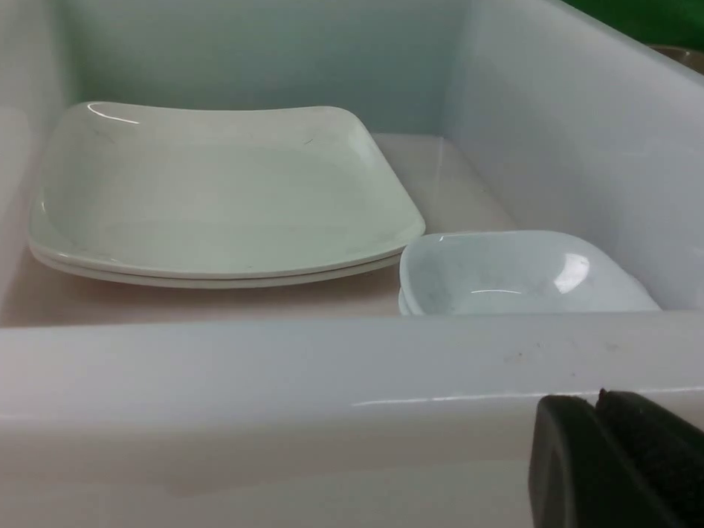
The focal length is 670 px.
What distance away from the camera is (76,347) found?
0.14 meters

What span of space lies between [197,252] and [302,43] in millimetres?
249

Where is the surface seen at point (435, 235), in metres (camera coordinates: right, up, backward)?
(0.047, 0.016, -0.384)

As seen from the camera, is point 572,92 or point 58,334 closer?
point 58,334

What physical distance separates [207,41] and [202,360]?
18.78 inches

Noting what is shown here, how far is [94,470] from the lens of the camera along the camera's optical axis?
0.457 ft

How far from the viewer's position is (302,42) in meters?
0.57

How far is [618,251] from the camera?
39.1cm

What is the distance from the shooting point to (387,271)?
427 mm

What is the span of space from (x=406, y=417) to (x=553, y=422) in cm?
4.1

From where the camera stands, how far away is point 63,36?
1.765 ft

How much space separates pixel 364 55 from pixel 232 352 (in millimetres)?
482

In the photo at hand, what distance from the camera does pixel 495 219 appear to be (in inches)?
19.83

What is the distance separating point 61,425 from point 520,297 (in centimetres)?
29.1

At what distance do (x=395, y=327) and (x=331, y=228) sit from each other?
0.30 m

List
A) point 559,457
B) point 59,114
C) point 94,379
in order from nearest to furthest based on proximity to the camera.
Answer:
point 559,457 < point 94,379 < point 59,114

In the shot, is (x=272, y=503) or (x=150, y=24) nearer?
(x=272, y=503)

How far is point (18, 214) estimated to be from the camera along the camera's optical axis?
1.345ft

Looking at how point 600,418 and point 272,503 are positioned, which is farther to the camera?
point 272,503

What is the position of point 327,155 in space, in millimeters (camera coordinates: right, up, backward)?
(-20, 88, -542)

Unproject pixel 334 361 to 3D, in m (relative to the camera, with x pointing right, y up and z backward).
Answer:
(-0.004, -0.021, -0.147)

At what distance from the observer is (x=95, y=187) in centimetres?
45.6

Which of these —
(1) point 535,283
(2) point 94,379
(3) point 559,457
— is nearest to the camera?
(3) point 559,457
